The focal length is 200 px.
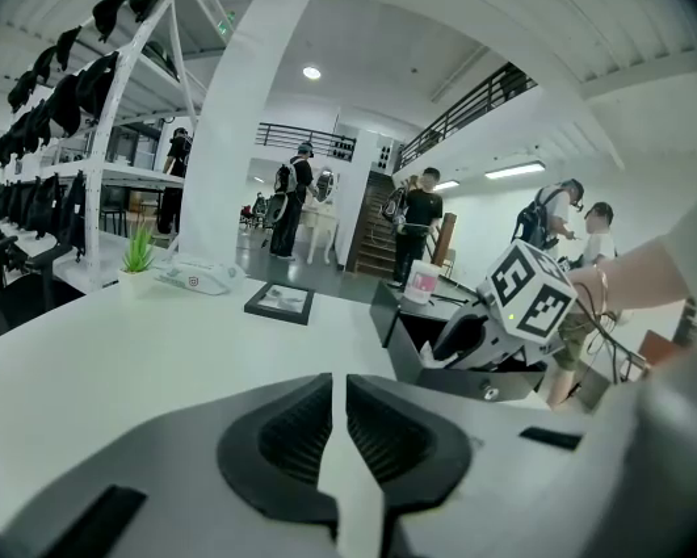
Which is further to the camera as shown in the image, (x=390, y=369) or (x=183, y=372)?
(x=390, y=369)

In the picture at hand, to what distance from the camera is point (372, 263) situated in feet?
11.048

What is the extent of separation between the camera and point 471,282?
138.84 inches

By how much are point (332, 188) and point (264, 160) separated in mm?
3387

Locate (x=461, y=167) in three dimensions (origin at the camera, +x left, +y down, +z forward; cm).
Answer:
(-235.9, -230.4, 350.2)

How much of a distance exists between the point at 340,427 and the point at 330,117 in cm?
680.7

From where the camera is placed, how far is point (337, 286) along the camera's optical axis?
2311mm

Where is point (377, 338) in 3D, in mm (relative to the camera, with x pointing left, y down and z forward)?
(-53, 109, 355)

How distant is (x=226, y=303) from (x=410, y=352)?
316 mm

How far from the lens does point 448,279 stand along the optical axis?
414.3cm

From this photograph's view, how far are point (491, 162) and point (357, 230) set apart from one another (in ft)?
9.336

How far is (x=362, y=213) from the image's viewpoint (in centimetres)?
273.6

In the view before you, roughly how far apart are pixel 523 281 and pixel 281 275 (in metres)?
2.291

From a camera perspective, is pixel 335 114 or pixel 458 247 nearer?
pixel 458 247

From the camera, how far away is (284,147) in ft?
16.301

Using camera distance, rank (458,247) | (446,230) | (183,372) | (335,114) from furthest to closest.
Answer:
(335,114) > (458,247) > (446,230) > (183,372)

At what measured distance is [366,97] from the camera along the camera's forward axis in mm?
4509

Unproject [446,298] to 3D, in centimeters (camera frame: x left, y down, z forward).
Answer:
(-24.3, 4.9, 46.3)

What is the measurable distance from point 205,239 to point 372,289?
198.3cm

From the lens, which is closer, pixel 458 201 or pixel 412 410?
pixel 412 410

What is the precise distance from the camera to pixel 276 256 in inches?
113.93

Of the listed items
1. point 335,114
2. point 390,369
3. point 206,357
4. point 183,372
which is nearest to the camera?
point 183,372

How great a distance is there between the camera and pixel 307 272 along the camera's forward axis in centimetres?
254.4
